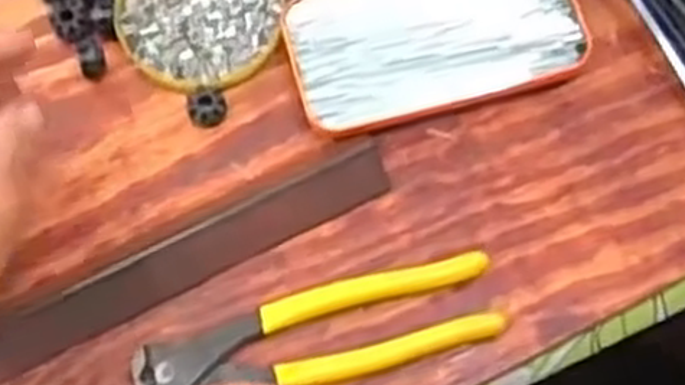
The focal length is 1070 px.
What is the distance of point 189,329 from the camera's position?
19.57 inches

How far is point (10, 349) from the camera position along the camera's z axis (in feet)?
1.610

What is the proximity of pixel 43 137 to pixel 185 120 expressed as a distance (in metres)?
0.070

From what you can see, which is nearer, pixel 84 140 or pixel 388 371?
pixel 388 371

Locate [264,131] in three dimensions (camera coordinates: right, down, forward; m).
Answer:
(-0.038, -0.030, 0.532)

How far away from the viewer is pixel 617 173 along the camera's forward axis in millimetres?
520

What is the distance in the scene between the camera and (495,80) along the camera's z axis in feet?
1.719

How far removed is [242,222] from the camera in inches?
20.35

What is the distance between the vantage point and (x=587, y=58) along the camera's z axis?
0.545 meters

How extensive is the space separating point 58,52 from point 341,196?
163 millimetres

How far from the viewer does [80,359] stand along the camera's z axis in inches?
19.48

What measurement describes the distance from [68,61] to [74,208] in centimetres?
7.9

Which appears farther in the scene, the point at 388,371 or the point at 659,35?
the point at 659,35

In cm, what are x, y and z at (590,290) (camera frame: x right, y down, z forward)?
(11.8, 4.7, 50.1)

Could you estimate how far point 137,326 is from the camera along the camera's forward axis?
0.500 m

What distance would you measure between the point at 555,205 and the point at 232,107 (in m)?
0.166

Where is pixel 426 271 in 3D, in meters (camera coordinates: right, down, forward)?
(0.039, 0.037, 0.497)

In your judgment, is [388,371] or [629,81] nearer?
[388,371]

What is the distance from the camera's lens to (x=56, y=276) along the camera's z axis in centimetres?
50.7

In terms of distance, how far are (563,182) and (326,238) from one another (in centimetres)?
11.8

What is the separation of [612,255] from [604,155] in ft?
0.177
